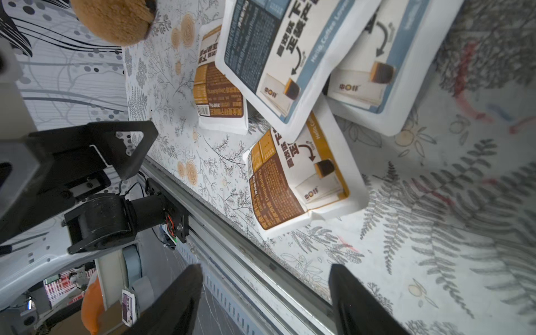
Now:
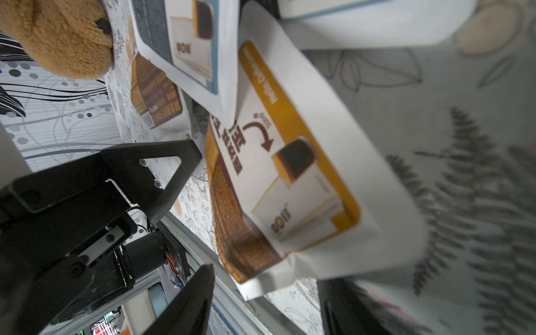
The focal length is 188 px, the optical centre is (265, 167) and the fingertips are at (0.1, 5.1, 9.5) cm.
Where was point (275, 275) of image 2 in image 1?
[296, 222]
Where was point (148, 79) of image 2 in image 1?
[217, 85]
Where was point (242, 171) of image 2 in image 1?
[293, 166]
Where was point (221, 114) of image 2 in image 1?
[284, 134]
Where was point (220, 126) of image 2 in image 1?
[280, 139]
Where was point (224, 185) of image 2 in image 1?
[275, 171]
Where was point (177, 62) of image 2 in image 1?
[260, 95]
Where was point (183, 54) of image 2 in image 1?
[269, 94]
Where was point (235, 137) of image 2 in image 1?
[292, 148]
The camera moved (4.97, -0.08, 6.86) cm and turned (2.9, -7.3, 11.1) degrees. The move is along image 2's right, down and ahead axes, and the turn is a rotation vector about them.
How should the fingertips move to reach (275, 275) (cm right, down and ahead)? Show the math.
In image 1: (296, 222)
Lens distortion: small
Without the rotation = (296, 222) rotated by (-2.9, 7.3, -11.1) degrees = (333, 225)
Shift in x = 333 - 275 = 58 px
Pixels from centre = 333 - 265 = 68 px
Depth = (focal length * move right - pixels from centre * move ahead) / shift = (188 * 4.97 - 68 * 6.86) / 58 = (934.36 - 466.48) / 58 = 467.88 / 58 = 8.1 cm
Right of the camera ≈ 0.4 cm
Down from the camera ≈ 4.3 cm
Offset = (right, down, depth) - fingertips = (0.4, 4.3, 8.1) - (0.1, 5.1, 9.5) = (0.3, -0.8, -1.4) cm
If I closed now, would that point be between the fingertips? maybe
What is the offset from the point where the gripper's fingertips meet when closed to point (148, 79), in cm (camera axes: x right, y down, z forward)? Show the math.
In image 1: (217, 85)
Lens distortion: small
Without the rotation = (217, 85) rotated by (-2.9, 7.3, -11.1) degrees = (229, 106)
Shift in x = 229 - 148 = 81 px
Pixels from centre = 229 - 265 = -36 px
Depth = (focal length * move right - pixels from centre * move ahead) / shift = (188 * 4.97 - (-36) * 6.86) / 81 = (934.36 - (-246.96)) / 81 = 1181.32 / 81 = 14.6 cm
Right of the camera ≈ -9.1 cm
Down from the camera ≈ -6.4 cm
Offset = (right, down, depth) - fingertips = (-9.1, -6.4, 14.6) - (0.1, 5.1, 9.5) = (-9.2, -11.5, 5.1) cm
If I closed now, would that point be between the fingertips? no
